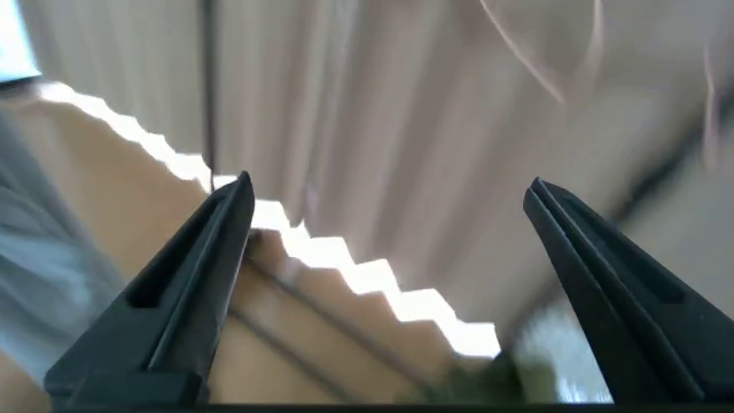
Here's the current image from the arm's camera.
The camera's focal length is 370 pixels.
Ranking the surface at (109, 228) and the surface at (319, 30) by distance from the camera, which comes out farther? The surface at (109, 228) is the more distant one.
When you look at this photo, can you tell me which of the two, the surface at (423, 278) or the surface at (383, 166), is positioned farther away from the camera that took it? The surface at (423, 278) is the farther one.
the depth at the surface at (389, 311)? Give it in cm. Approximately 110.4 cm.
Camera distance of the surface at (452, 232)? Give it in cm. About 97.2 cm from the camera.
